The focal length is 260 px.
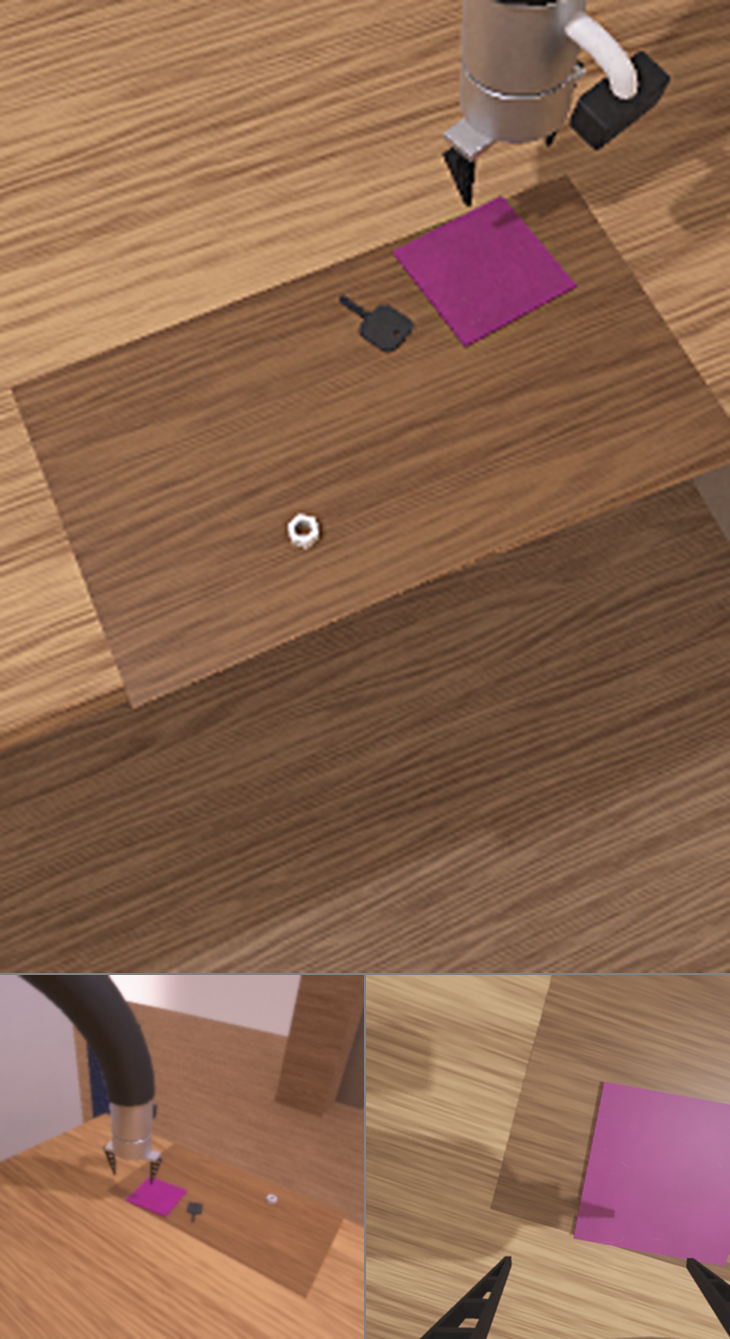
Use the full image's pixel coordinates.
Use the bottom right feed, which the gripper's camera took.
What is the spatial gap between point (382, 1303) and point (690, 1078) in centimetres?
21.9

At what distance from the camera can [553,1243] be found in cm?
15.2

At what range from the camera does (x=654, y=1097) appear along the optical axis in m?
0.13

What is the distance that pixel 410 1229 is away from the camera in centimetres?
16.0

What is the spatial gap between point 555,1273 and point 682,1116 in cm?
11.2

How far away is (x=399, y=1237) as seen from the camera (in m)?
0.16

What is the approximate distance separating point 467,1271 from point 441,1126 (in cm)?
8.6

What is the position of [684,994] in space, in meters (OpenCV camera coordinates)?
(0.064, -0.076, 0.119)

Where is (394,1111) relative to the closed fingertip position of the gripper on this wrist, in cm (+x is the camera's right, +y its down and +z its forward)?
(-10.0, -6.5, 4.5)

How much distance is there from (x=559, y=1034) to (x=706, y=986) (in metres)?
0.07

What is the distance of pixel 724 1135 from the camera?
4.95 inches

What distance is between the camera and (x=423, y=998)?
0.13m

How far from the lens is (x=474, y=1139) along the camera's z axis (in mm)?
145

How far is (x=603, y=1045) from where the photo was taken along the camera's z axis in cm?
12.8

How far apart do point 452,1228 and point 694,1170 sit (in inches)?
5.36

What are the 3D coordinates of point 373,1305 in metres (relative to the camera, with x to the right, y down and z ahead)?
(-0.107, 0.092, 0.173)

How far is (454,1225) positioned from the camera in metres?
0.16

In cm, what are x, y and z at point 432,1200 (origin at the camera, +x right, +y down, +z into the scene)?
(-6.4, 2.4, 15.5)

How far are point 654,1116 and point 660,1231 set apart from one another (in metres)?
0.06
